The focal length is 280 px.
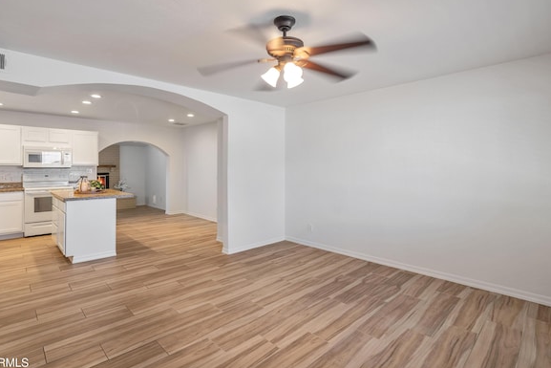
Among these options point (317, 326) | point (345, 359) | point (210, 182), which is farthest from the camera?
point (210, 182)

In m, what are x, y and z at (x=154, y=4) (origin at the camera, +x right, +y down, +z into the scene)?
(-0.87, -1.29, 1.96)

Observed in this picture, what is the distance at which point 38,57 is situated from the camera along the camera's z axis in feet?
9.35

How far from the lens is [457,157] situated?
3568 millimetres

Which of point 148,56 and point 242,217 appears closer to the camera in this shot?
point 148,56

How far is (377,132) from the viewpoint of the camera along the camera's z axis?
4277mm

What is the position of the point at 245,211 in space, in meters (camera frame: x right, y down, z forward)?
(-0.53, 0.48, 4.94)

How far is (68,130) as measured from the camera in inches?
237

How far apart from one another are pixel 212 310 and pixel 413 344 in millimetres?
1803

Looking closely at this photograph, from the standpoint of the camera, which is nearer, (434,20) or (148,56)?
(434,20)

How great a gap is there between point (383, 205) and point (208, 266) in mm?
2708

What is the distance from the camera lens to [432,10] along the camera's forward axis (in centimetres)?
213

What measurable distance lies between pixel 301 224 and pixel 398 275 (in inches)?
76.8

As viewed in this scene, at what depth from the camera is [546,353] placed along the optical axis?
7.61 feet

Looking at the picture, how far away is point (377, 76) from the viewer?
3.65 m

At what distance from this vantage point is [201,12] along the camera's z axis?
2.08m

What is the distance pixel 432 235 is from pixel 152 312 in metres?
3.47

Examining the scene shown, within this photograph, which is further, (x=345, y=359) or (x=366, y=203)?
(x=366, y=203)

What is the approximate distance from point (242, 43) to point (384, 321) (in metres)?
2.91

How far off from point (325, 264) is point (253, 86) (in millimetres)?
2797

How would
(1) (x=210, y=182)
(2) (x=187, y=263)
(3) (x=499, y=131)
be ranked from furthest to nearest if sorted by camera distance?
(1) (x=210, y=182)
(2) (x=187, y=263)
(3) (x=499, y=131)

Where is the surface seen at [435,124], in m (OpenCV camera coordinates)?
(2.07, -0.77, 3.72)

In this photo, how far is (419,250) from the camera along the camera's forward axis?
392 cm
